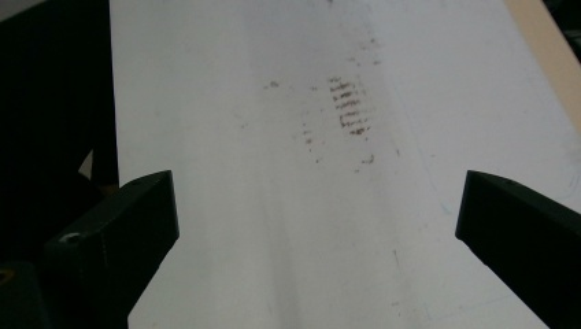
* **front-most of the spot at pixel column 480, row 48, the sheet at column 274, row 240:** The sheet at column 274, row 240.
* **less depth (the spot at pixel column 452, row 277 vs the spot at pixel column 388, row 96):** The spot at pixel column 452, row 277.
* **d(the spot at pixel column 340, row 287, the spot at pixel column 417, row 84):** 240 mm.
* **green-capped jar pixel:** Not visible.
